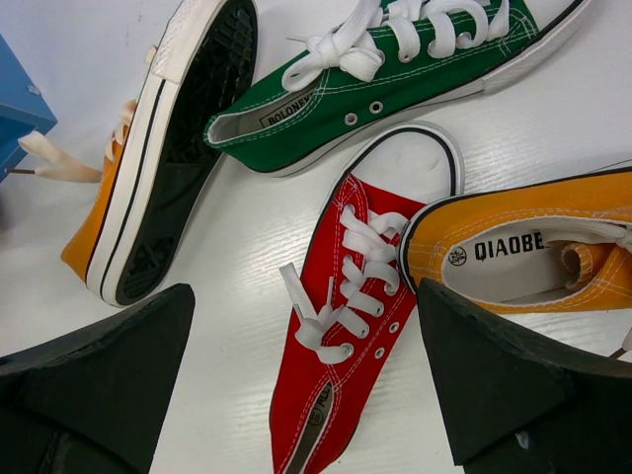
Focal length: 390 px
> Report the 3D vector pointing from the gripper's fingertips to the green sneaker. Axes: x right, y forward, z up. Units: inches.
2.3, 2.6, 4.8
